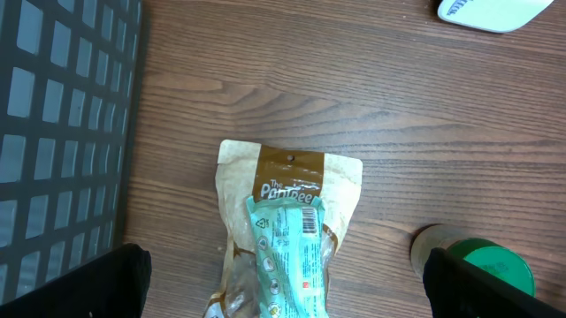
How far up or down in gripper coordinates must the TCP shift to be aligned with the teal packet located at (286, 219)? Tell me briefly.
It's 9 cm down in the gripper's frame.
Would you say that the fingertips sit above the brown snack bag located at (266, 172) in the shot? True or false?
False.
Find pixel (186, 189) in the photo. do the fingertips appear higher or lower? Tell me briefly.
In the photo, the fingertips appear lower than pixel (186, 189).
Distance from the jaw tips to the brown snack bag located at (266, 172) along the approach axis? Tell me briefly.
19 cm along the approach axis.
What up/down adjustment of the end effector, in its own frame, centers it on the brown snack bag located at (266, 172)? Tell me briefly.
Shift 7 cm down.
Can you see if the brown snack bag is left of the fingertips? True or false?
True.
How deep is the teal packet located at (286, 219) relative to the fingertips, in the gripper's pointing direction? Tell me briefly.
14 cm more.
